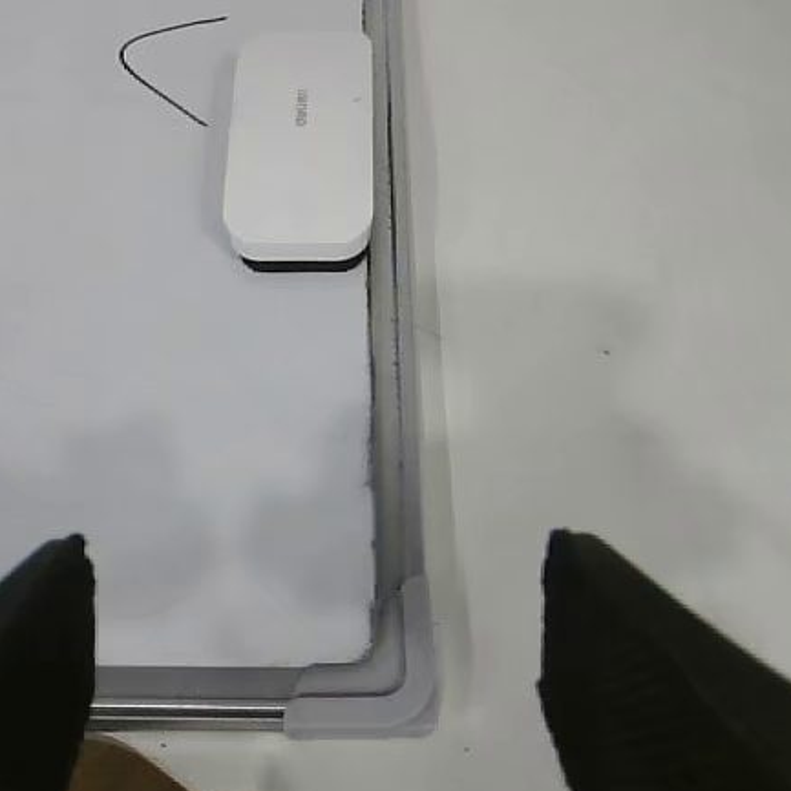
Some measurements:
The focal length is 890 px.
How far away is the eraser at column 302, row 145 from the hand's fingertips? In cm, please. 29.8 cm
